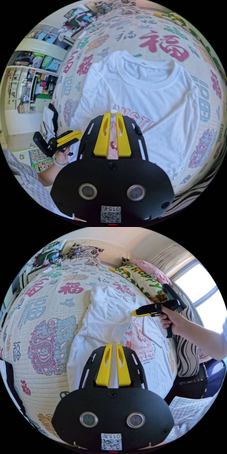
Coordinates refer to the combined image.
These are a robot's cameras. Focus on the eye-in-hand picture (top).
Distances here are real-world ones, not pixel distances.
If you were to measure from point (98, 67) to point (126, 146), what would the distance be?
0.278 meters

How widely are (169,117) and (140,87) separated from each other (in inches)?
4.10

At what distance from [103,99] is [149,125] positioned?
15.4 centimetres

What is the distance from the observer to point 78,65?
28.6 cm

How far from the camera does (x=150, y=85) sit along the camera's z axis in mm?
144

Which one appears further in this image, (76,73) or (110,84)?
(76,73)

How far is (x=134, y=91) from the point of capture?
0.163 metres

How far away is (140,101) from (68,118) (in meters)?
0.359

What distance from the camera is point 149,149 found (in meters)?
0.150

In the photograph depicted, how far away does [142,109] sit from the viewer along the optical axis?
0.156 metres

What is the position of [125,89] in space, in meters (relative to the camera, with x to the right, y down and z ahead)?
(0.032, -0.072, 0.174)

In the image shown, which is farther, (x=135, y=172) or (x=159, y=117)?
(x=159, y=117)

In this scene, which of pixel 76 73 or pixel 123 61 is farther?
pixel 76 73

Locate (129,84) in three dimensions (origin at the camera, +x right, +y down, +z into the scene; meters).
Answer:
(0.042, -0.086, 0.168)

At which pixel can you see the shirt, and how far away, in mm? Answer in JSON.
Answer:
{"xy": [165, 94], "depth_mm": 129}

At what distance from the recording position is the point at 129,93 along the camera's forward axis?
6.69 inches

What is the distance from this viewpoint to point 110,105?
0.640 feet

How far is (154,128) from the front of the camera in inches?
5.72
